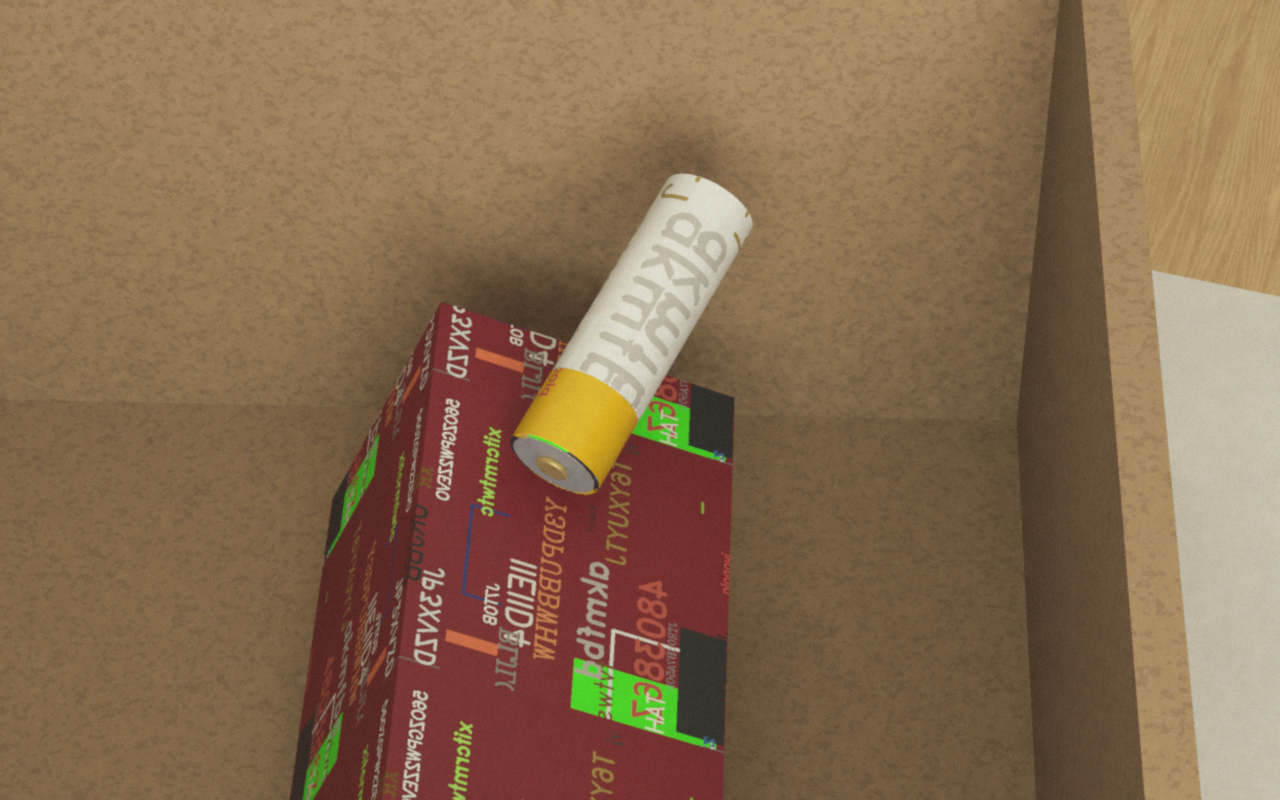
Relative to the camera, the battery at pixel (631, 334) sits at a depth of 67.7 centimeters.
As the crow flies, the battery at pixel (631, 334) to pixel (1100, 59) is 11.2 centimeters.
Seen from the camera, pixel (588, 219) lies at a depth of 76.4 centimeters.
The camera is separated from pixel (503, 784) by 63.0 centimeters.
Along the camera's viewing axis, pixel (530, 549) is 67.1 centimeters out.
